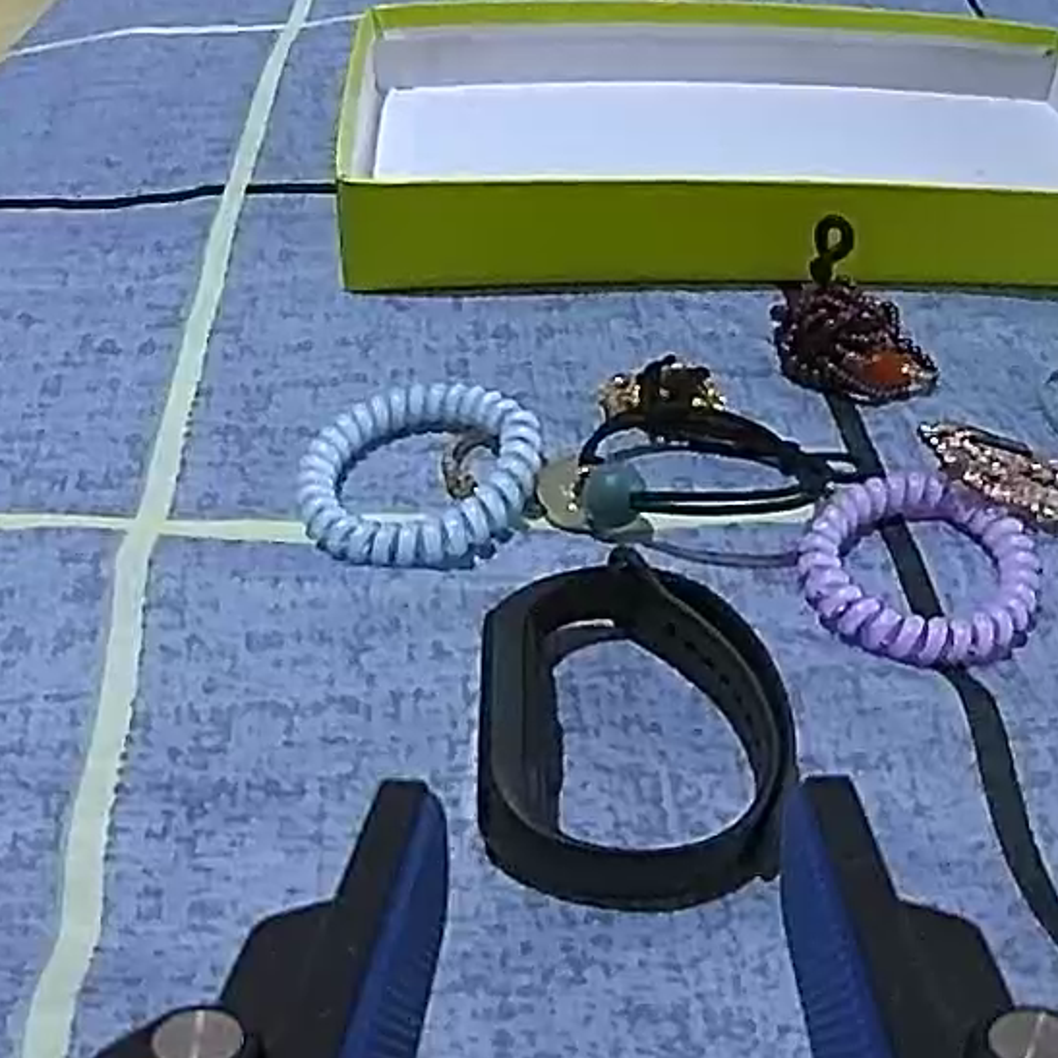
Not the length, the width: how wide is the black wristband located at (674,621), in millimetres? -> Something like 53 mm.
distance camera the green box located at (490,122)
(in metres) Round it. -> The green box located at (490,122) sits about 0.40 m away.
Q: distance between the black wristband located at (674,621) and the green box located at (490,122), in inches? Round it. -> Around 10 in.
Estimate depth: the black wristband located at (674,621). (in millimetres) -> The black wristband located at (674,621) sits about 220 mm away.
